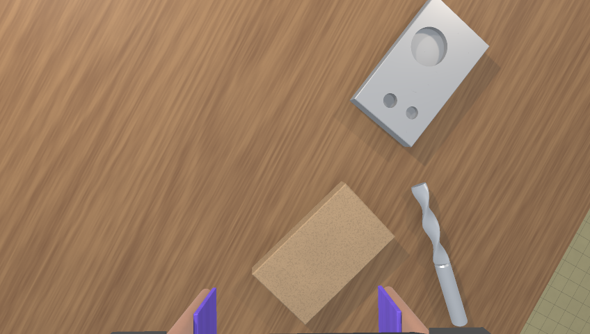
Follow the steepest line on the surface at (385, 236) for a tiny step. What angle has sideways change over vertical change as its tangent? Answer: 90°.
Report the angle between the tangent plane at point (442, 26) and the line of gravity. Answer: 90°.
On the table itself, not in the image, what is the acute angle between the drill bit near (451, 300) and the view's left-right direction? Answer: 71°.
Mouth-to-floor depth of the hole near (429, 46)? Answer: 0.5 centimeters.
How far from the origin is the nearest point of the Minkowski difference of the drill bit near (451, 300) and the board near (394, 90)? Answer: 3.3 centimeters.
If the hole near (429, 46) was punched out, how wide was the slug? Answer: 3.0 centimeters.
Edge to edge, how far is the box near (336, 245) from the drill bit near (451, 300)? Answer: 2.8 centimeters.
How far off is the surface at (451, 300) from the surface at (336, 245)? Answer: 11.4 centimeters.
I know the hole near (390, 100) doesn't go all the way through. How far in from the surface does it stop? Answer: 0.6 centimeters.
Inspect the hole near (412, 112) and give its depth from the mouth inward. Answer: 0.4 centimeters.
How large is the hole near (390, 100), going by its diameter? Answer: 1.1 centimeters.
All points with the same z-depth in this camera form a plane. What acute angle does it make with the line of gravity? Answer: 81°.
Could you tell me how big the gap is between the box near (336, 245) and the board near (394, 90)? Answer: 5.5 centimeters.
